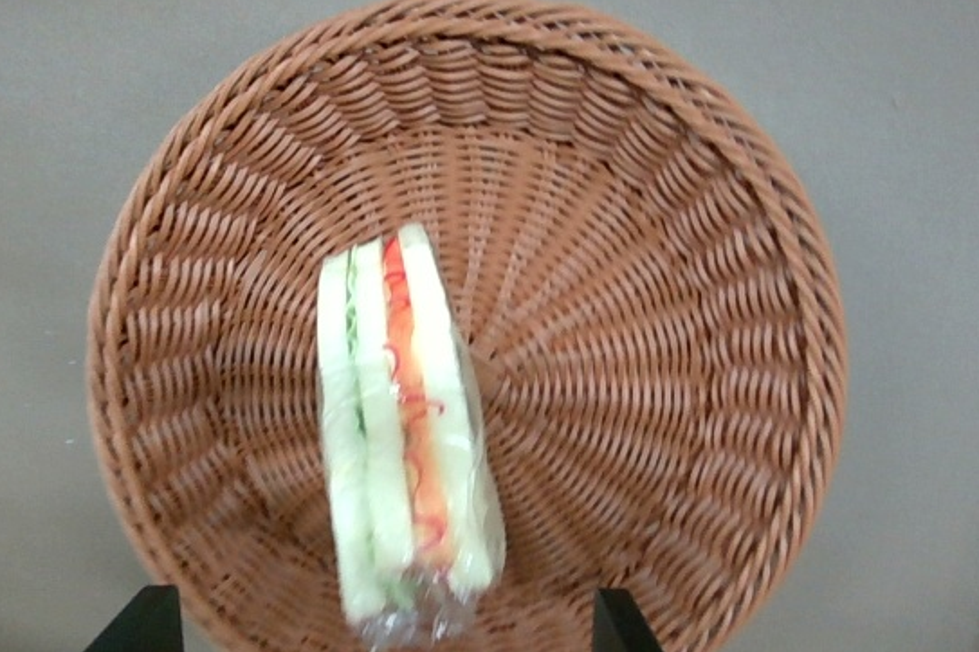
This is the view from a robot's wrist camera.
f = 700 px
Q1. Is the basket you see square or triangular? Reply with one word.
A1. Round

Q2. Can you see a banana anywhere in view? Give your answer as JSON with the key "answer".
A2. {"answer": "no"}

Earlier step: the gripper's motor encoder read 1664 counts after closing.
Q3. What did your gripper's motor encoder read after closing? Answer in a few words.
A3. 1664 counts

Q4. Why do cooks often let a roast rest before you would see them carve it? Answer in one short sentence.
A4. Resting helps the meat keep its juices when it is cut.

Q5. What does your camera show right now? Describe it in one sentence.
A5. A plastic-wrapped sandwich lies in a round brown wicker basket on a grey surface, with dark gripper tips at the bottom edge.

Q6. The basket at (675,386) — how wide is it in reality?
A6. 28.6 cm.

